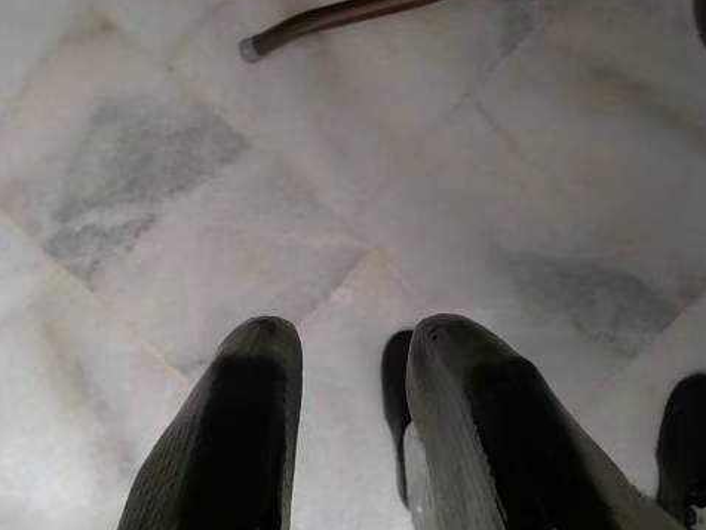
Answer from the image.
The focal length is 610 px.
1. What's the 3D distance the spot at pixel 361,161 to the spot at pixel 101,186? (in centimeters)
29.1 cm.
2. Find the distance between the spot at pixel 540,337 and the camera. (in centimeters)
63.6 cm.
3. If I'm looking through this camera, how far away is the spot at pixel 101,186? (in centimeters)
66.4 cm.
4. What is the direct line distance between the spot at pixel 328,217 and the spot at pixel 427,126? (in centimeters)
14.2 cm.
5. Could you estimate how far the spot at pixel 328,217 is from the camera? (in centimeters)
65.2 cm.
